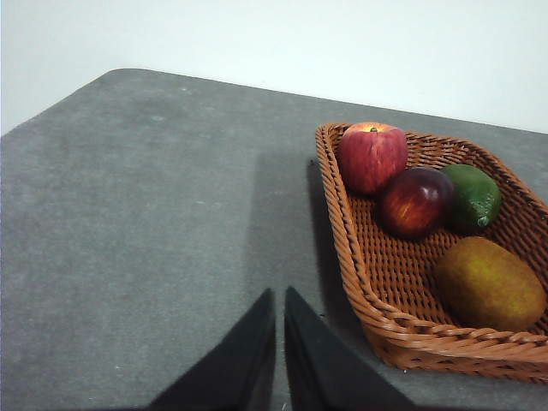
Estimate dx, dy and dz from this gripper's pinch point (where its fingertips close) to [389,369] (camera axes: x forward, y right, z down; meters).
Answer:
(0.121, 0.067, 0.072)

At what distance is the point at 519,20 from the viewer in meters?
0.63

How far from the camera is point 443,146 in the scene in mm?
440

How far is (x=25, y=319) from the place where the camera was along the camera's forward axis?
235mm

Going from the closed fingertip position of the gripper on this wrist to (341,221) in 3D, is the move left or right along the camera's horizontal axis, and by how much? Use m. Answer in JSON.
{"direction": "right", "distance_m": 0.041}

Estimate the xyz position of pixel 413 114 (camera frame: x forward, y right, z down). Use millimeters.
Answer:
(715, 245, -169)

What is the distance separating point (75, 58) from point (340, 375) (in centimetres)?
75.3

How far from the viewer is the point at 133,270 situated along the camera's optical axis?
28.2 centimetres

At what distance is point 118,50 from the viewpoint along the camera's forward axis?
26.16 inches

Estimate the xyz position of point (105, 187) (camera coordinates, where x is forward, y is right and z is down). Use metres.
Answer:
(0.365, -0.163, -0.018)

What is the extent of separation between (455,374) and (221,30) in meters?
0.60

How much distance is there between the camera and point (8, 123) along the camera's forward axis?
0.73 m

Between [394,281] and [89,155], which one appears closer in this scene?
[394,281]

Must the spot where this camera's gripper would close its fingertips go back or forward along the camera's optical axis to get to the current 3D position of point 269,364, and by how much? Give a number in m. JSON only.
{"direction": "back", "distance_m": 0.019}

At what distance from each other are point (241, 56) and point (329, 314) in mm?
529

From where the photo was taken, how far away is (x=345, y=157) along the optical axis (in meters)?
0.38

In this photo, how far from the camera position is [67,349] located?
22.3cm

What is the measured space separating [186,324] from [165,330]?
13 millimetres

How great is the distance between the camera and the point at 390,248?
1.104ft

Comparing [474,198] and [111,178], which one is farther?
[111,178]

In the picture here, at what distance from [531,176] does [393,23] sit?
32.0 cm

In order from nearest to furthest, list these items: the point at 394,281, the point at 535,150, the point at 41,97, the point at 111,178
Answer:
the point at 394,281 → the point at 111,178 → the point at 535,150 → the point at 41,97

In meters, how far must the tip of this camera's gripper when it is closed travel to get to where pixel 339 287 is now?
0.18

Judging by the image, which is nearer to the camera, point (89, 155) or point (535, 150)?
point (89, 155)

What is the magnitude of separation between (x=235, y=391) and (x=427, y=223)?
0.951 feet

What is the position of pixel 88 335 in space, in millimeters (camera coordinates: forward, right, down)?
(233, -114, 77)

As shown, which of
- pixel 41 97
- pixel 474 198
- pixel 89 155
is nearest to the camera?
pixel 474 198
